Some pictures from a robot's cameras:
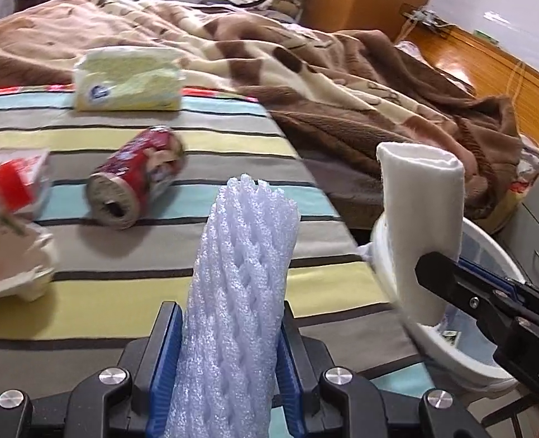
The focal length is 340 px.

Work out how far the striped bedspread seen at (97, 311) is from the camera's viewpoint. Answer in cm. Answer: roughly 19 cm
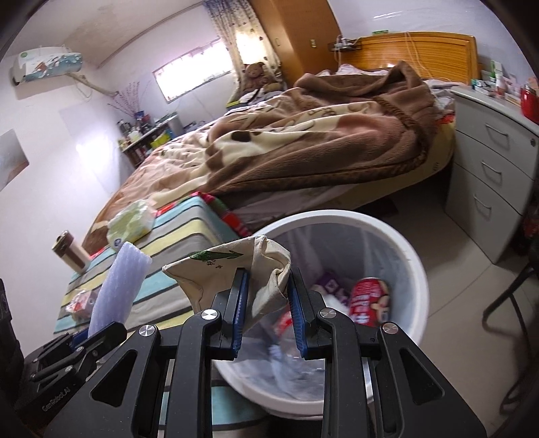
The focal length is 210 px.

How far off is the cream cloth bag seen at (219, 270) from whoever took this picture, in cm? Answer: roughly 13 cm
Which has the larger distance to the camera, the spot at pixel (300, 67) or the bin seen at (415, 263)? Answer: the spot at pixel (300, 67)
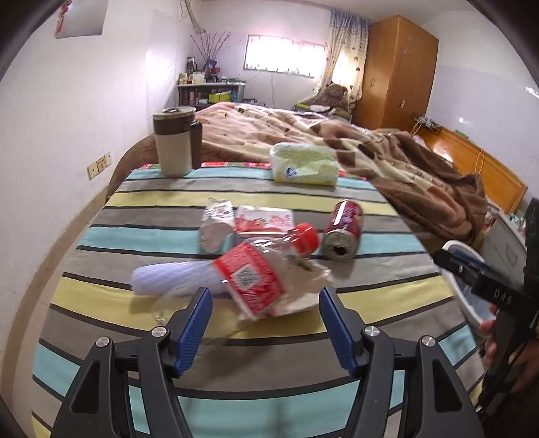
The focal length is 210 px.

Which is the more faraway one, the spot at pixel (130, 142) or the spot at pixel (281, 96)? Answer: the spot at pixel (281, 96)
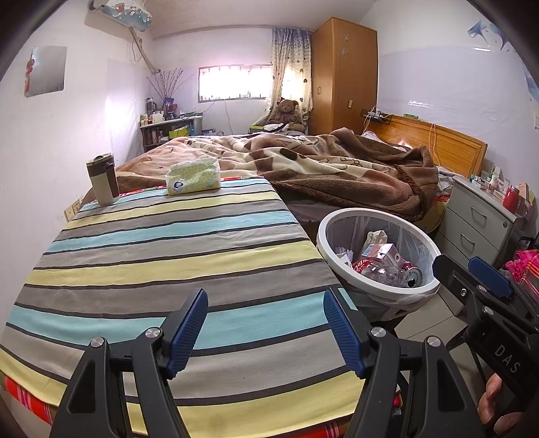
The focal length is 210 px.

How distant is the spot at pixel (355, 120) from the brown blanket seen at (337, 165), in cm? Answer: roughly 143 cm
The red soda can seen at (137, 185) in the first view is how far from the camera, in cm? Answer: roughly 22 cm
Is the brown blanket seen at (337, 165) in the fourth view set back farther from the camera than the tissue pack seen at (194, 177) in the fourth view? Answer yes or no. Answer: yes
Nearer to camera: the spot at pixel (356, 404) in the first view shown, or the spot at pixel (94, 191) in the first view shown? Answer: the spot at pixel (356, 404) in the first view shown
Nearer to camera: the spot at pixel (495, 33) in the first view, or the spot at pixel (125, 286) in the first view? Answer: the spot at pixel (125, 286) in the first view
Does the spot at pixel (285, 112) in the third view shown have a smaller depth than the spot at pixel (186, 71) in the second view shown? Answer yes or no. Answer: yes
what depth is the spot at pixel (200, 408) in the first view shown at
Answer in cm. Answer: roughly 8 cm
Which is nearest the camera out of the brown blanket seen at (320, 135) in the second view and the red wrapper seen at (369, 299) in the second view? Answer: the red wrapper
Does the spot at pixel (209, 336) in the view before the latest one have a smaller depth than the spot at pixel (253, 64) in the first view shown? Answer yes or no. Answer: yes
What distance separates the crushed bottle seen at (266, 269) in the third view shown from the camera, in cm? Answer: roughly 14 cm
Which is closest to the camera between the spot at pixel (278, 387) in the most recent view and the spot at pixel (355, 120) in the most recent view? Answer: the spot at pixel (278, 387) in the most recent view
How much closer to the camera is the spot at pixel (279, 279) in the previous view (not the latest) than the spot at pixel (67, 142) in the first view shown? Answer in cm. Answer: 16 cm
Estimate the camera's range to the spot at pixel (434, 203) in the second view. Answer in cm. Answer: roughly 75 cm
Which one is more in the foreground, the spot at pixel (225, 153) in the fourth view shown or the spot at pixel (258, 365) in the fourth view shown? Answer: the spot at pixel (258, 365) in the fourth view shown
